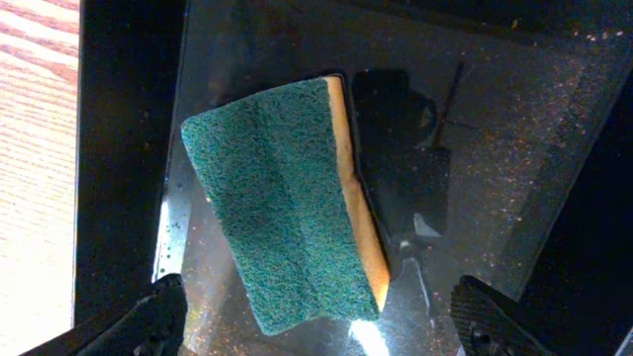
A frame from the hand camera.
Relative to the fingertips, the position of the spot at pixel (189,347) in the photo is lower.
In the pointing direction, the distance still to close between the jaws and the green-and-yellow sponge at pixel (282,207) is 2.5 cm.
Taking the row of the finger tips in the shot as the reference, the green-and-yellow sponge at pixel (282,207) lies above it.
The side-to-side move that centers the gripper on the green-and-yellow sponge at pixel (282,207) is 1.2 cm to the left.
